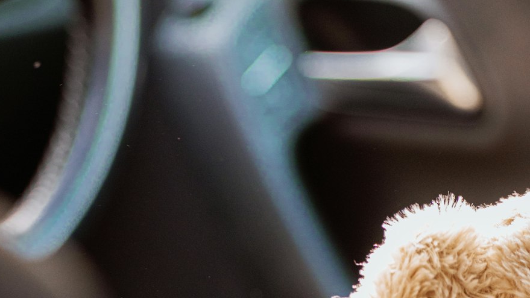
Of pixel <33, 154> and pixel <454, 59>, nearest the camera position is pixel <33, 154>.
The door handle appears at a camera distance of 71.4 cm.
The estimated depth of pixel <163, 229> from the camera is 66.1 cm.
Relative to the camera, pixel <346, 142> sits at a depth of 71.3 cm.
